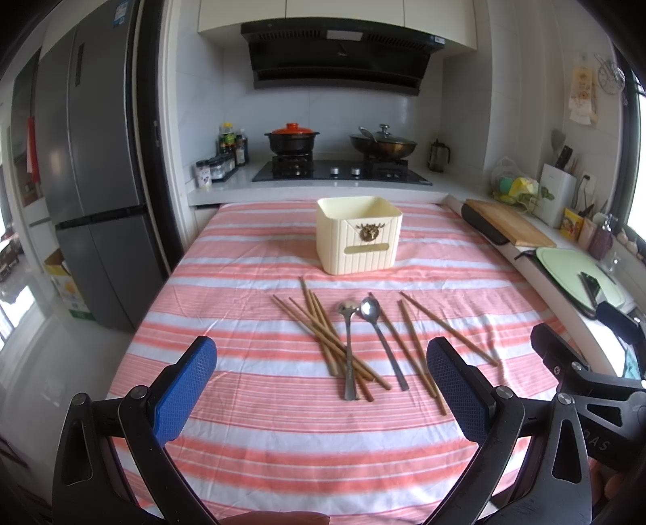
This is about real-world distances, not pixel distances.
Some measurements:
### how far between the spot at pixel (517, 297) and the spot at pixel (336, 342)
about 43.6 cm

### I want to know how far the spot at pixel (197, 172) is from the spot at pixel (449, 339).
about 98.5 cm

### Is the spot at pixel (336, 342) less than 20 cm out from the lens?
no

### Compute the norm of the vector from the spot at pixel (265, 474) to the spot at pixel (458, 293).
about 46.9 cm

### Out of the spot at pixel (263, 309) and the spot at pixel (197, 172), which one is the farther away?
the spot at pixel (197, 172)

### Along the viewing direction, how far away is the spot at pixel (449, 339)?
about 36.9 cm

